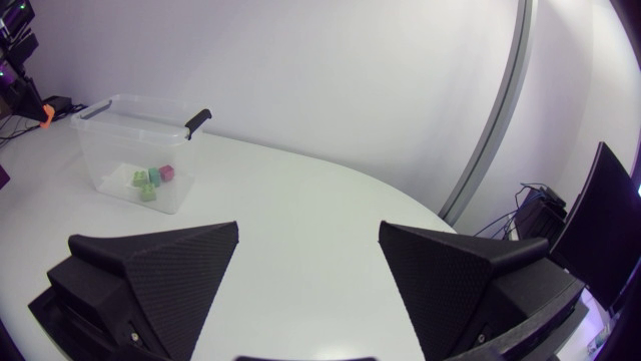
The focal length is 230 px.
Prompt: Can you estimate how far the point at <239, 204> is from the container at <120, 150>?
[a] 276 mm
[b] 570 mm
Response: [a]

Prompt: For this image, determine the depth of the container at <120, 150>.
[a] 166 mm
[b] 54 mm
[c] 95 mm
[d] 291 mm
Response: [d]

Prompt: Is the point at <239, 204> less than 1000 mm away from where the picture was taken?
[a] No
[b] Yes
Response: [b]

Prompt: The point at <429, 132> and the point at <339, 10>: which one is nearer to the camera?
[a] the point at <339, 10>
[b] the point at <429, 132>
Response: [a]

